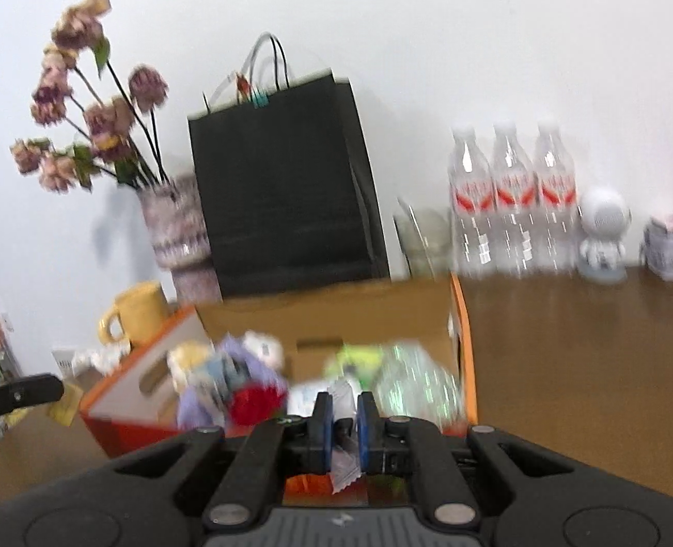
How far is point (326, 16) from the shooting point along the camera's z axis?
51.7cm

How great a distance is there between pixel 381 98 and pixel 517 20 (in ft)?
0.832

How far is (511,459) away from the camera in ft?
0.239

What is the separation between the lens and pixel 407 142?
562 millimetres

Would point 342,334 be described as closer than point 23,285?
Yes

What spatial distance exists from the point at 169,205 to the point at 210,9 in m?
0.375

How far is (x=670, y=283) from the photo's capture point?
1.330 feet

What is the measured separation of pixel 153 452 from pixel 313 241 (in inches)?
18.67

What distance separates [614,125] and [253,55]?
585 millimetres

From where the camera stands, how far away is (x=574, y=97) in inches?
17.86

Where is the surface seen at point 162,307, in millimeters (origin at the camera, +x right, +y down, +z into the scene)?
(-296, 52, 607)

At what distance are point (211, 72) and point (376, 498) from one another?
687 mm

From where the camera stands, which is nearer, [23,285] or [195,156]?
[195,156]

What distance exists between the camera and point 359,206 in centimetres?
50.0

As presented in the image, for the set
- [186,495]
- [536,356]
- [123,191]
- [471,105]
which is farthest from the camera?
[123,191]

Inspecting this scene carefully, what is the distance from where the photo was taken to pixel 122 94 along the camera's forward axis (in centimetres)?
45.5

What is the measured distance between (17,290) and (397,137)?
1.404 meters

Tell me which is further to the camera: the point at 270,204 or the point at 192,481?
the point at 270,204

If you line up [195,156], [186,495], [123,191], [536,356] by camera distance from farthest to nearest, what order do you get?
[123,191], [195,156], [536,356], [186,495]

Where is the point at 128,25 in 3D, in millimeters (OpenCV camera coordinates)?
(-435, -535, 598)

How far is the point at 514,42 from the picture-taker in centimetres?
45.3

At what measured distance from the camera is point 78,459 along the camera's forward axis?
311mm

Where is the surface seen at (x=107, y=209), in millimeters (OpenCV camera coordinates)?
(-544, -163, 795)
